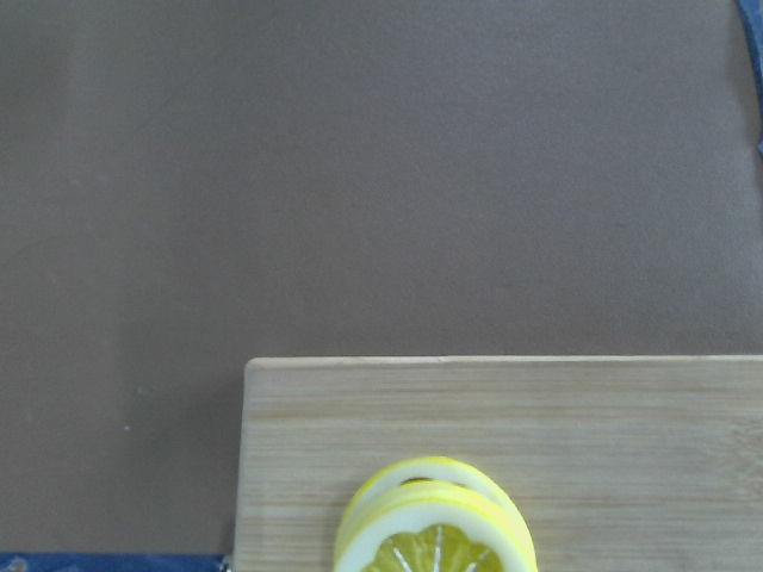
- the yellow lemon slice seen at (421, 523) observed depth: 15 centimeters
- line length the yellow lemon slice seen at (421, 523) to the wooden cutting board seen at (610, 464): 6 centimeters
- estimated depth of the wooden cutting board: 17 centimeters
